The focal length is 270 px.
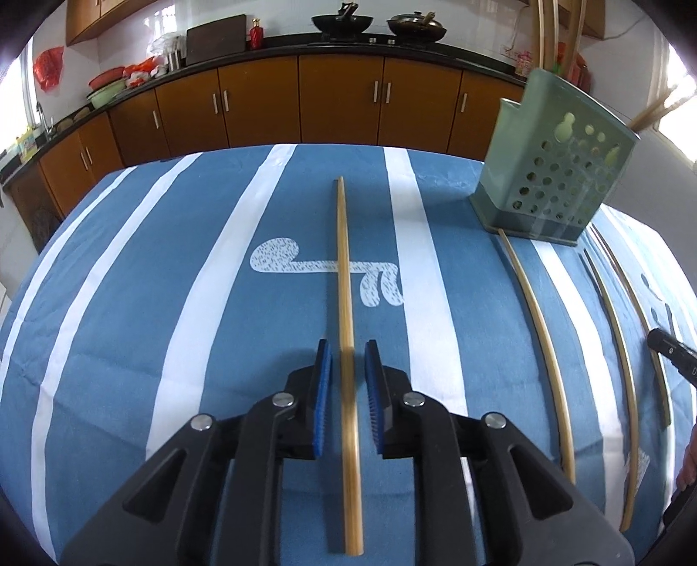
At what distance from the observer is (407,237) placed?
0.612ft

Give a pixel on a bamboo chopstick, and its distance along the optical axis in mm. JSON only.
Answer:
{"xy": [344, 270], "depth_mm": 158}

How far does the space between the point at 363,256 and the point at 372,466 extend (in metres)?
0.123

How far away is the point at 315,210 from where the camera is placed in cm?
20.1

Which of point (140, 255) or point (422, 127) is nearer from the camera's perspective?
point (140, 255)

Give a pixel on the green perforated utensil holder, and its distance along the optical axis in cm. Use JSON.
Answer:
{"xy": [553, 174], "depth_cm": 14.7}

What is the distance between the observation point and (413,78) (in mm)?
913

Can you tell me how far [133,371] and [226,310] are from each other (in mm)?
71

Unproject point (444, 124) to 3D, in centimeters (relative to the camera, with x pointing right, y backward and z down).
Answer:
(47.9, -108.7, -78.7)

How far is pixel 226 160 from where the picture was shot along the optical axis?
261mm

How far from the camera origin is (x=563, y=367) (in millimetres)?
121

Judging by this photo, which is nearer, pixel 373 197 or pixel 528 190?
pixel 528 190

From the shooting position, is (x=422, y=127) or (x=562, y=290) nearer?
(x=562, y=290)

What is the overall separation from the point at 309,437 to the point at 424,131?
1.382 m

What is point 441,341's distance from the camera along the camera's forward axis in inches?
5.30

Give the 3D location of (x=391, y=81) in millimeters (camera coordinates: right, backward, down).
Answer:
(196, -929, -903)

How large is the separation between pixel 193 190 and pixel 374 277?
20.1 cm

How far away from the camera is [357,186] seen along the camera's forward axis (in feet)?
0.746

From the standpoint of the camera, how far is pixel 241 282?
0.154 m
